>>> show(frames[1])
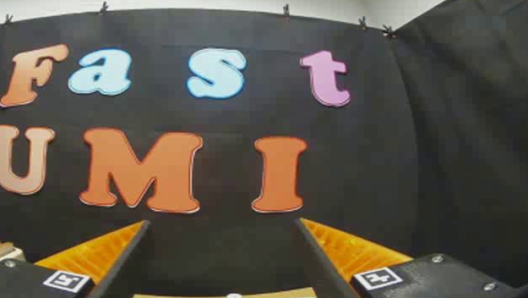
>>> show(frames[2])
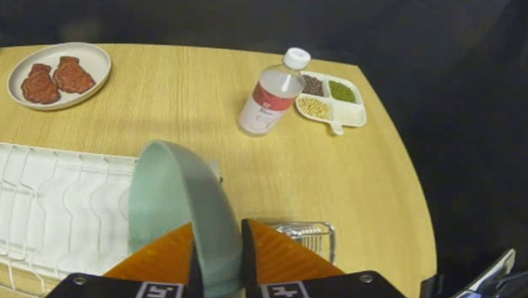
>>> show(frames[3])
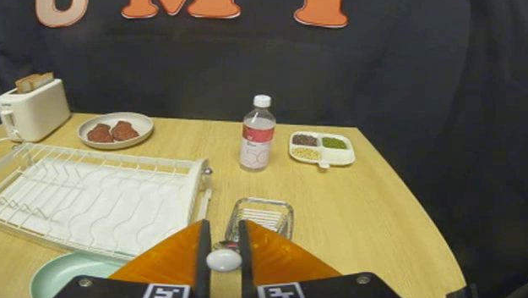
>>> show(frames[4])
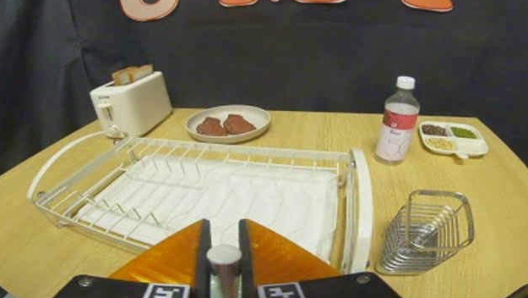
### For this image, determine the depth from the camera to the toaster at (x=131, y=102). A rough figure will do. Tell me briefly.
Roughly 56 centimeters.

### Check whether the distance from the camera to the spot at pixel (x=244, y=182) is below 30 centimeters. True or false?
false

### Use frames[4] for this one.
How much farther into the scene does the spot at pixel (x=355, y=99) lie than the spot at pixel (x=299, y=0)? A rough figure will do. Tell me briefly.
11 centimeters.

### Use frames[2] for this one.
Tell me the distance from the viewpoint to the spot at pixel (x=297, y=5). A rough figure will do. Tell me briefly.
About 49 centimeters from the camera.

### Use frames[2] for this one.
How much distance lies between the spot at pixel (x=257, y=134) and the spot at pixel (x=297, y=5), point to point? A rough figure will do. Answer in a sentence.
They're about 32 centimeters apart.

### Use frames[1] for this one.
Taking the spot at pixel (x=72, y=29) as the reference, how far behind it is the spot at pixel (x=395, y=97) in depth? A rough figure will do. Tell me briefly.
Close to 23 centimeters.

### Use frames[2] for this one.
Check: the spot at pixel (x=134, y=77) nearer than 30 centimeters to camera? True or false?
false

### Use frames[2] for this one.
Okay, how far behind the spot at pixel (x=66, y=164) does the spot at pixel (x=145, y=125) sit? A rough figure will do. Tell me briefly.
8 centimeters.

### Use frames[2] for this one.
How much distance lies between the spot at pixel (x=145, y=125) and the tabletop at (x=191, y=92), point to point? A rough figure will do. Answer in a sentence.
That's roughly 11 centimeters.

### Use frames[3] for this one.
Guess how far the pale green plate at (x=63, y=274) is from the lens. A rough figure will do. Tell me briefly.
Roughly 25 centimeters from the viewpoint.

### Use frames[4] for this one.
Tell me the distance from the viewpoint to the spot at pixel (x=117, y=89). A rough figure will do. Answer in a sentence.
That's 54 centimeters.

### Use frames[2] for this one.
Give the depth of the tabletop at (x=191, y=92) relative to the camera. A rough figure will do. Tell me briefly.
About 45 centimeters.

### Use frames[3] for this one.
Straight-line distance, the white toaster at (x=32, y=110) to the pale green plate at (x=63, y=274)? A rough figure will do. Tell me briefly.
Straight line: 48 centimeters.

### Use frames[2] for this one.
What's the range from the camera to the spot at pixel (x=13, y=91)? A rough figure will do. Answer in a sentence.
The spot at pixel (x=13, y=91) sits about 31 centimeters away.

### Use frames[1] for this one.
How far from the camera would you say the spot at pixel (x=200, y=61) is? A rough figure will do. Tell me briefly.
Roughly 77 centimeters from the viewpoint.

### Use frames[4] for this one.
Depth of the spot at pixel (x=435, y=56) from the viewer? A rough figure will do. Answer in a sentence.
It's 56 centimeters away.

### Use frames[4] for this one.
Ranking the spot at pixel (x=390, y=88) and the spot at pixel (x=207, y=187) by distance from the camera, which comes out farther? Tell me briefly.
Looks like the spot at pixel (x=390, y=88).

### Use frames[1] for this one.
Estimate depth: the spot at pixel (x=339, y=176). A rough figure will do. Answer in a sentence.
I'd say 80 centimeters.

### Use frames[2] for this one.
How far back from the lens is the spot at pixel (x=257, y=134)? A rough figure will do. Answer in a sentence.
The camera is 43 centimeters from the spot at pixel (x=257, y=134).

